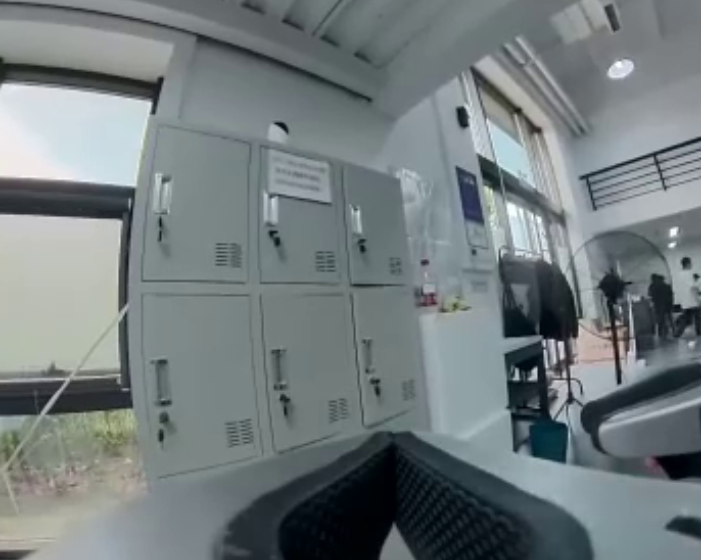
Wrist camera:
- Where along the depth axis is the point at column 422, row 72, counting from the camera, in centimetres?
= 161
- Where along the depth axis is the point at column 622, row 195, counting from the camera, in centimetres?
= 456
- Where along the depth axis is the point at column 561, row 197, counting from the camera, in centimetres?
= 493
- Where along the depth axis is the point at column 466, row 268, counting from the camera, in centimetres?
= 217
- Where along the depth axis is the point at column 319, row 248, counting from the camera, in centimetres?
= 96
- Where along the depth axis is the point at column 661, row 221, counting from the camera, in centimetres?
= 392
